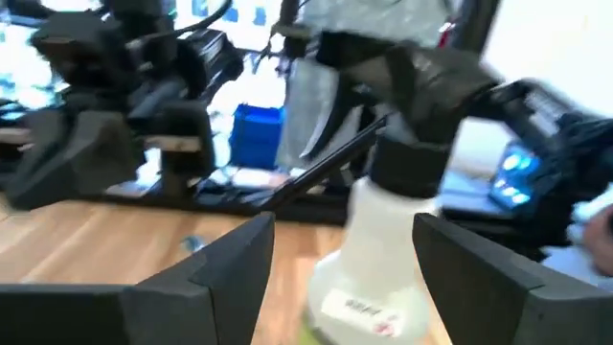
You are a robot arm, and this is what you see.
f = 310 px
Distance the end effector must still advance to come level with the dark cap at x=410, y=167? 49 mm more.
how far left-right is the dark cap at x=410, y=167 relative to the hand Probably 40 mm to the right.
